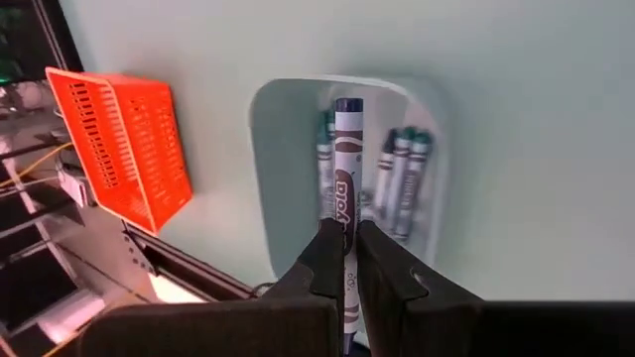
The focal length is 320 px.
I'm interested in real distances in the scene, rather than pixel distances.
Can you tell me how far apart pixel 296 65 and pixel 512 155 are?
142 mm

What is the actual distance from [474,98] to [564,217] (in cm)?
7.5

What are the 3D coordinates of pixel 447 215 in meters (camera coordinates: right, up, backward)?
(0.079, -0.021, -0.198)

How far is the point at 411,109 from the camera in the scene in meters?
0.185

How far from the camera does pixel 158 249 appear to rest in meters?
0.493

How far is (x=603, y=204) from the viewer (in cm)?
14.8

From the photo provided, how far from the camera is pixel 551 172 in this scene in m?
0.155

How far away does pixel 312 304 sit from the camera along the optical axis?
0.036 meters

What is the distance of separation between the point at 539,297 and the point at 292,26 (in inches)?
8.81

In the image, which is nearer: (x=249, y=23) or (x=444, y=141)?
(x=444, y=141)

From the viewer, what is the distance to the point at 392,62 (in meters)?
0.178

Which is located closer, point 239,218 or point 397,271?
point 397,271

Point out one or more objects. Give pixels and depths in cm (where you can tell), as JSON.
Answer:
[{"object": "teal tray", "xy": [283, 158], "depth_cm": 19.3}, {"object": "orange basket", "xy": [125, 144]}]

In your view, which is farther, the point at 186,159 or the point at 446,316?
the point at 186,159

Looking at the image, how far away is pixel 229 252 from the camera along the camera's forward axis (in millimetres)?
395

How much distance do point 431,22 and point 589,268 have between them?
14.9 centimetres

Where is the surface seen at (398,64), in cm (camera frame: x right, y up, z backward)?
(4.3, 6.5, -17.7)

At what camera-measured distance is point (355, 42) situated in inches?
7.28
